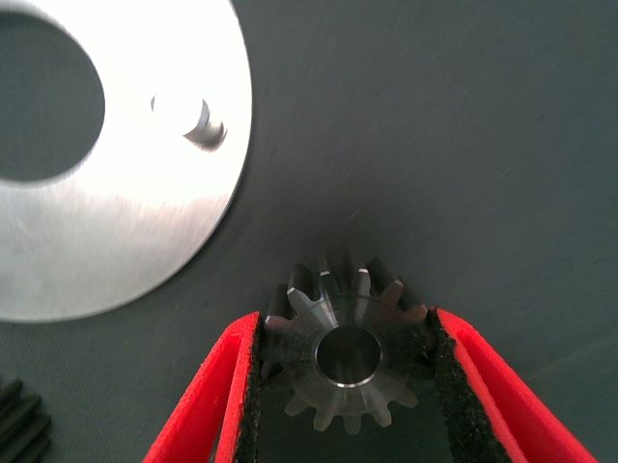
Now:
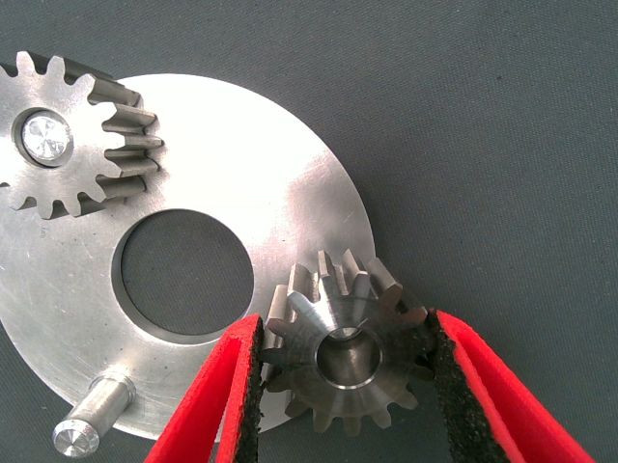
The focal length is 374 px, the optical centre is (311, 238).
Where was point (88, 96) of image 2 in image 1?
out of view
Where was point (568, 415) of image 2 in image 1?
[481, 309]
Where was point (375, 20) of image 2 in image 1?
out of view
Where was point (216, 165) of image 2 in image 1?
out of view
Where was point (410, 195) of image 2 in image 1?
[294, 24]
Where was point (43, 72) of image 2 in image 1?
out of view
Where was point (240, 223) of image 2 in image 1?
[89, 30]
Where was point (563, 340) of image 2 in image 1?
[473, 216]
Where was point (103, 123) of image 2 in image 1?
out of view
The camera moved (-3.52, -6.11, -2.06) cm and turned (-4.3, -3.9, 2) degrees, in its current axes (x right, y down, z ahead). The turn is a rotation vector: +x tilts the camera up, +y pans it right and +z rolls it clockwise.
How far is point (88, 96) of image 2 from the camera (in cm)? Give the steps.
In image 1: out of view, so can't triangulate
Estimated depth: about 9.1 cm
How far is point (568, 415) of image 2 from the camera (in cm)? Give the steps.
In image 1: (481, 309)
Lens distortion: small
With the camera's turn undone = (481, 309) rotated by (4.3, 3.9, -2) degrees = (513, 276)
Disparity in y = 276 - 415 = -139 px
Pixels from centre = 276 - 238 = 38 px
Depth = (focal length * move down - pixels from centre * move ahead) / disparity = (374 * (-6.11) - 38 * (-2.06)) / (-139) = (-2285.14 - (-78.28)) / (-139) = -2206.86 / (-139) = 15.9 cm
